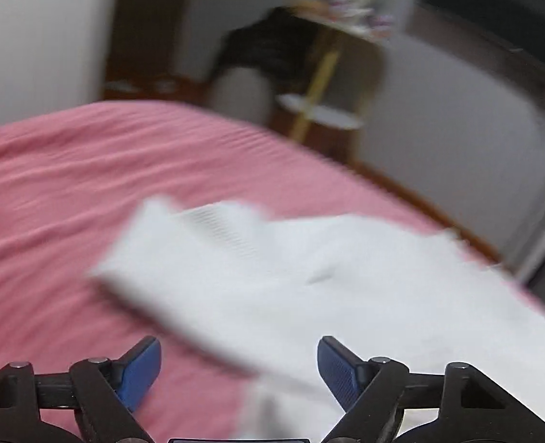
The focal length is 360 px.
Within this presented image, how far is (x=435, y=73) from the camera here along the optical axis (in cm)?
149.6

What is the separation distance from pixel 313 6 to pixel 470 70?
2.521 ft

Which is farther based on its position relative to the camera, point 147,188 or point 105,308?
point 147,188

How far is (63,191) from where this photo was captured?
0.967ft

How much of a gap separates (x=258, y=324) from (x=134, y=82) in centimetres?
234.2

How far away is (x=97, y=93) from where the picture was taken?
3.996 ft

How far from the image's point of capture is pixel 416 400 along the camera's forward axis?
0.089 meters

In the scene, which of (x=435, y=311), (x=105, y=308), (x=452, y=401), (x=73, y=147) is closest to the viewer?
(x=452, y=401)

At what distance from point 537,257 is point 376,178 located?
898mm

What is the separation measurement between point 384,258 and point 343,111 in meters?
1.515

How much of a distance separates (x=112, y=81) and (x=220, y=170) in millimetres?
2191

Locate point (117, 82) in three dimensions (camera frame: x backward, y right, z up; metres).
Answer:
(-2.126, -1.004, 0.954)

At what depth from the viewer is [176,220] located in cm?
29.1

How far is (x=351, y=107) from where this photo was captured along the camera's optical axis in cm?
173.7

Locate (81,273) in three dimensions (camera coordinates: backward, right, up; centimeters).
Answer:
(-23.3, -13.7, -3.5)

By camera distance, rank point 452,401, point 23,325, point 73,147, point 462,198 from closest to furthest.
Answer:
point 452,401 → point 23,325 → point 73,147 → point 462,198

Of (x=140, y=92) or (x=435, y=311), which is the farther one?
(x=140, y=92)

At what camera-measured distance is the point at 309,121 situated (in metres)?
1.591

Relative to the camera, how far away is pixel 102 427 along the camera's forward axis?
61 mm

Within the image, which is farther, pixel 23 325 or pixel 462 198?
pixel 462 198

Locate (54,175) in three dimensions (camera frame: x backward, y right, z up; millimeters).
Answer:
(-309, -214, 51)

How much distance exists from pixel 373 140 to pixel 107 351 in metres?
1.773

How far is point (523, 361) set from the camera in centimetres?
28.4
